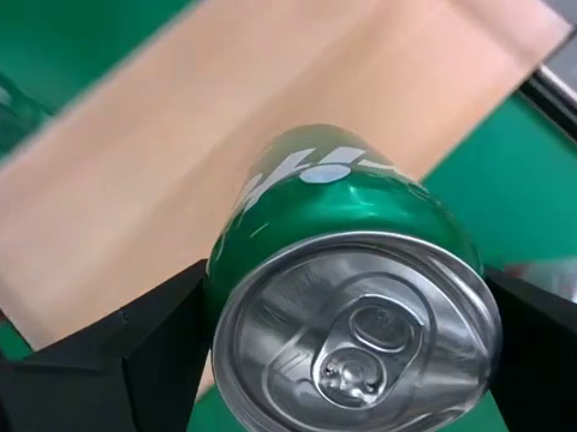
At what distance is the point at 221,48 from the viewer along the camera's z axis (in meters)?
0.277

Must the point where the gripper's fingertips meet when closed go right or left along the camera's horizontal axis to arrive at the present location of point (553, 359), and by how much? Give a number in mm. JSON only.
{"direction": "right", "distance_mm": 33}

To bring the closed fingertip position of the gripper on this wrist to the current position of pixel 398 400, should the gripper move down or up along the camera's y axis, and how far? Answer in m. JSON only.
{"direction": "down", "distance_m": 0.020}

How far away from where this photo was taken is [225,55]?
10.88 inches

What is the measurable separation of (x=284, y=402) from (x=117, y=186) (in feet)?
0.740

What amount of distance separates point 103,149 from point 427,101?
22.3 centimetres

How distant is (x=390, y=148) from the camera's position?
259 millimetres

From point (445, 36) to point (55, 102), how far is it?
393mm

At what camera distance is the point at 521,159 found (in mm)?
394

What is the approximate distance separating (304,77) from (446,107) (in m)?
0.100

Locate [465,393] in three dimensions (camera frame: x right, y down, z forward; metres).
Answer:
(0.036, 0.036, 0.078)

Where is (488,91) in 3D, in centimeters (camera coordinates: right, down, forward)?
(13.8, -8.6, 26.1)

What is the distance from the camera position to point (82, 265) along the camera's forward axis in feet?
0.848

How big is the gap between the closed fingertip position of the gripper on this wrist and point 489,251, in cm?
33.1

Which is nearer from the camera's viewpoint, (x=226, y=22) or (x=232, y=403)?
(x=232, y=403)

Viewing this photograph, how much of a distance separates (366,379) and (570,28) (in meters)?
0.305

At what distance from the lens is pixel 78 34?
43.7cm

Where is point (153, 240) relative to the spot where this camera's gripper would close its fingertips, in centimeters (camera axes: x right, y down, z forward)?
(-10.3, -0.1, 15.0)

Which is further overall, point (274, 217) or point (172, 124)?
point (172, 124)

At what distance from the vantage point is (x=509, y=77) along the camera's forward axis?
0.860 ft

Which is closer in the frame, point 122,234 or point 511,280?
point 511,280

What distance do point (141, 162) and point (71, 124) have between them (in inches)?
2.25

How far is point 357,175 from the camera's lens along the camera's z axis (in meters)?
0.089

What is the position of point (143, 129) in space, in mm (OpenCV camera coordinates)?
(-99, -60, 271)

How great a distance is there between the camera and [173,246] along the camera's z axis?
10.14 inches
